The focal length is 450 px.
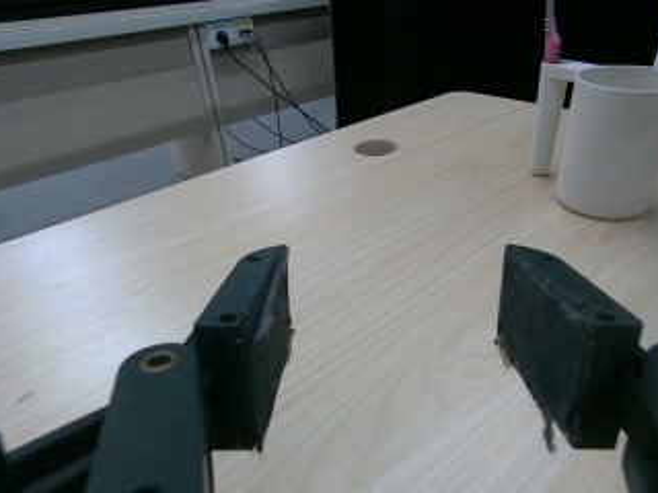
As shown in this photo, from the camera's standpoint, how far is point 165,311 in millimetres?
286

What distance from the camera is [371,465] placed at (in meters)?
0.185

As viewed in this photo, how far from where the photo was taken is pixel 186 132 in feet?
5.259

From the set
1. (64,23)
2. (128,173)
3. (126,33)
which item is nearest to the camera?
(64,23)

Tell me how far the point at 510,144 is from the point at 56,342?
0.434 meters

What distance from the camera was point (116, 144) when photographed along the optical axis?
1.479m

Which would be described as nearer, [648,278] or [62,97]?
[648,278]

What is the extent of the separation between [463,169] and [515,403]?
10.56 inches

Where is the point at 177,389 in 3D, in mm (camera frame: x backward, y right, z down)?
(-62, -21, 20)

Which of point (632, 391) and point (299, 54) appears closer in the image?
point (632, 391)

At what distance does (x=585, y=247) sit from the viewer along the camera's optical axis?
0.296 metres

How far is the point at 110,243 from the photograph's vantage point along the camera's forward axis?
0.367 m

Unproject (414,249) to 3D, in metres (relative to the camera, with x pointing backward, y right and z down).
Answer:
(-0.316, 0.061, 0.002)

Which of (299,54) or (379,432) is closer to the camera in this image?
(379,432)

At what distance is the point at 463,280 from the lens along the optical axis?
280 millimetres

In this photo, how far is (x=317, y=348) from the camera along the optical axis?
0.805 ft

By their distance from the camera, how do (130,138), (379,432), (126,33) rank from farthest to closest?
(130,138), (126,33), (379,432)

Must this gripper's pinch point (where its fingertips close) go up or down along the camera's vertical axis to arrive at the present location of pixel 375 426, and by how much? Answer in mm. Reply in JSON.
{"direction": "down", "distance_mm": 74}

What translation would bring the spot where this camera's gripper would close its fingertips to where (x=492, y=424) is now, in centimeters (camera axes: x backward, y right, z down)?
(-8.2, 5.6, 7.2)

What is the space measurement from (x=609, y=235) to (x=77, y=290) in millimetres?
374

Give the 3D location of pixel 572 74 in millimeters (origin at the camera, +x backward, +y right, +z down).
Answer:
(-326, 185, -131)

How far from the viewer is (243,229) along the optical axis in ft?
1.197

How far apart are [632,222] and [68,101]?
4.871ft

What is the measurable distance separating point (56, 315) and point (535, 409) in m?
0.286

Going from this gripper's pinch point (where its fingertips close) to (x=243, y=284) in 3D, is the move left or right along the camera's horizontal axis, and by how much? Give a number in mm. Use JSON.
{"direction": "left", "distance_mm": 33}

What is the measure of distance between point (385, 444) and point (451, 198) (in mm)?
237

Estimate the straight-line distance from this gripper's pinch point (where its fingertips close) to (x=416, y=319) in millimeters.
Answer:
151
